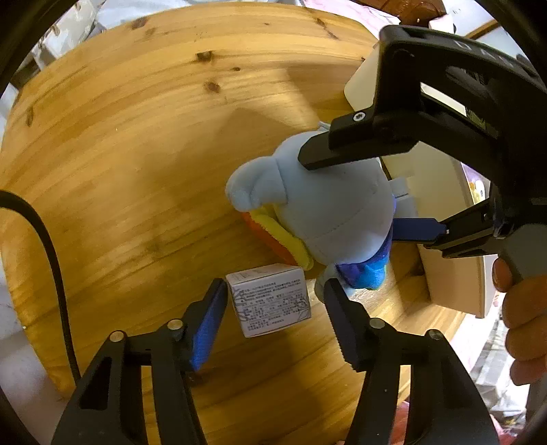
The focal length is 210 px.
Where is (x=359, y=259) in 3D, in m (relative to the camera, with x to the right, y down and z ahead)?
(0.048, 0.017, 0.110)

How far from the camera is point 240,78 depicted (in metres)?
0.15

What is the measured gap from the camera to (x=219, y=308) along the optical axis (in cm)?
10.3

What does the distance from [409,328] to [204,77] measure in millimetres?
343

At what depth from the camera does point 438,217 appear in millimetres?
154

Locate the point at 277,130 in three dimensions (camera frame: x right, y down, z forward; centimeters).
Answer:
(0.3, -8.2, 16.0)

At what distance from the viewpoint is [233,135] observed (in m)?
0.15

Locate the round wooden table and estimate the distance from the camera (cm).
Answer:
[137,154], 12.4 cm

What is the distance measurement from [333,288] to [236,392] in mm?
121

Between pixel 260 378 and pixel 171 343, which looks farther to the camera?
pixel 260 378

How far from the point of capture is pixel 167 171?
0.431 feet

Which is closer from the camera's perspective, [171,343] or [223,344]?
[171,343]

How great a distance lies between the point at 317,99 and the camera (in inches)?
7.02

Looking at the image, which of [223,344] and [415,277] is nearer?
[223,344]

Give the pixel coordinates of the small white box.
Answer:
(270,301)

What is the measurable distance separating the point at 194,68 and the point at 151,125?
7.2cm

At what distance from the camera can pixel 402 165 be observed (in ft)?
0.56

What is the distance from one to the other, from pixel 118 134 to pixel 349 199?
0.17 m

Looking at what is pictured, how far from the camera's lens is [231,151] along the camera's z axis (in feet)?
0.48
